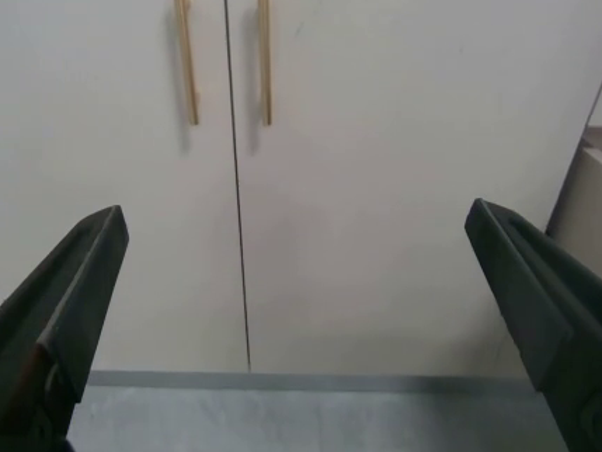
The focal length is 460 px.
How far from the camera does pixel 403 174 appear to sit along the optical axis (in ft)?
1.898

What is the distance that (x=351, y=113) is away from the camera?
1.743 ft

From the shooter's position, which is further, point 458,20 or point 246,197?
point 246,197

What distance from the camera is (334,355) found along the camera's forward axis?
77.1 centimetres

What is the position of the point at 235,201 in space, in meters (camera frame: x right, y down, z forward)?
(-0.087, -0.032, 0.592)

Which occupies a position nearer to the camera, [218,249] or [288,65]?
[288,65]

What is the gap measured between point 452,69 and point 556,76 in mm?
114

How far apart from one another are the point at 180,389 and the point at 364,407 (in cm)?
35.9

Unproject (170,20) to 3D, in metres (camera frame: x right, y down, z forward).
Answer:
(-0.135, -0.213, 0.466)

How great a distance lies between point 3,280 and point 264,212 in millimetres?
419

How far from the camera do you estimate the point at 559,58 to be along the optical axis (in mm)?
505

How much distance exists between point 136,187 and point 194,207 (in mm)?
78

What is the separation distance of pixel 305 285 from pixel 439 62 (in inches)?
13.62

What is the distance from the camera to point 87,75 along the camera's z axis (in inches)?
19.45

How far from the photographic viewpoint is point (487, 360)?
77.8cm

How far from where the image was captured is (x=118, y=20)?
1.522 ft

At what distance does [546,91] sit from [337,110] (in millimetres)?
229

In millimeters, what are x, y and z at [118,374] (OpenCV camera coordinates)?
(-350, 284, 841)

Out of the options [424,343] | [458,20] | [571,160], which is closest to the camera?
[458,20]

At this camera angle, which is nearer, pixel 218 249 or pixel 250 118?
pixel 250 118

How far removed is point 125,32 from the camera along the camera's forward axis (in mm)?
471

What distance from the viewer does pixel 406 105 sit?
52.8cm

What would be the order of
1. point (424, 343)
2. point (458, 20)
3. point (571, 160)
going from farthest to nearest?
point (424, 343) → point (571, 160) → point (458, 20)
